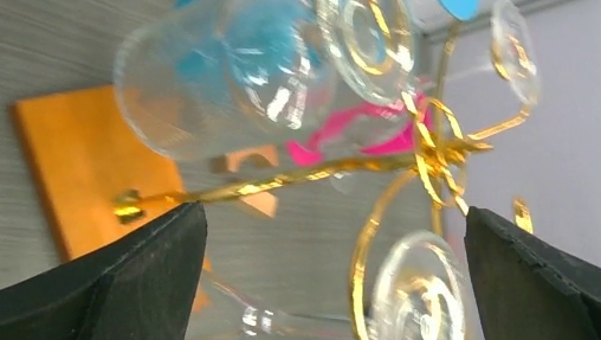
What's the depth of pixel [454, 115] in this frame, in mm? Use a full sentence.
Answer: The depth of pixel [454, 115] is 1024 millimetres.
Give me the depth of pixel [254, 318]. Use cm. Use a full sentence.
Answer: The depth of pixel [254, 318] is 57.2 centimetres.
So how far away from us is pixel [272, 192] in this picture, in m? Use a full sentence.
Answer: The z-distance from the camera to pixel [272, 192] is 0.623 metres.
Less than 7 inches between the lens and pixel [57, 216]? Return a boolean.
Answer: False
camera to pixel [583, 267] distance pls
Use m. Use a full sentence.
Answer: The distance between the lens and pixel [583, 267] is 0.089 metres.
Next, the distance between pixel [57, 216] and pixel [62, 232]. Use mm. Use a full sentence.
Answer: The distance separating pixel [57, 216] and pixel [62, 232] is roughly 13 millimetres.
